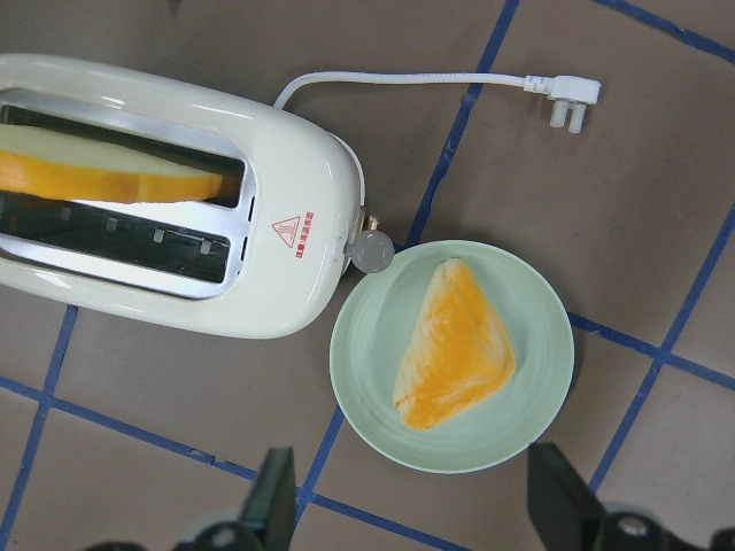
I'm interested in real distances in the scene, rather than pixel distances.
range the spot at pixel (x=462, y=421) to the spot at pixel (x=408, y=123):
254 mm
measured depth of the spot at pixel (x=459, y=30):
412 mm
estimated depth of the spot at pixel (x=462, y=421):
460 mm
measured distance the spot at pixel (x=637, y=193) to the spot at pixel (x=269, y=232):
311 mm
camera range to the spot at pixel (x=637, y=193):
432 mm
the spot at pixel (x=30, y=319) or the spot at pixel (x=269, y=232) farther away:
the spot at pixel (x=30, y=319)
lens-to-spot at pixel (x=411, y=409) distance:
429 mm
